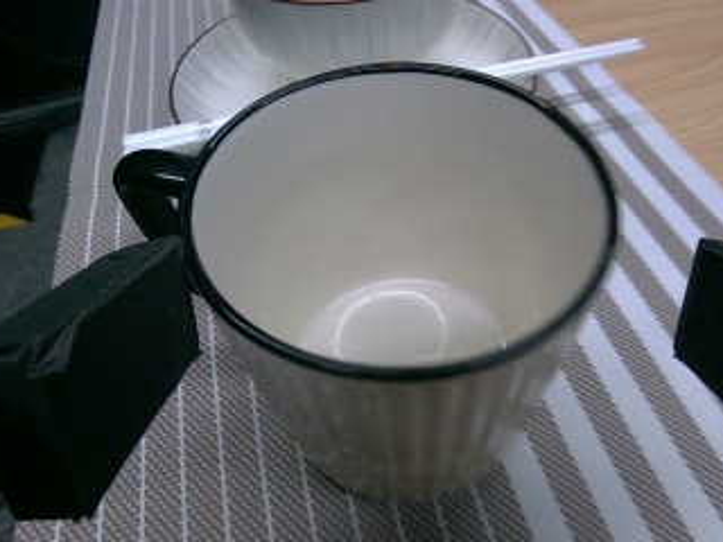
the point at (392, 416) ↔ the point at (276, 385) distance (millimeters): 23
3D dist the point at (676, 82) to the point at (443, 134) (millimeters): 227
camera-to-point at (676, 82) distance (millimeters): 273
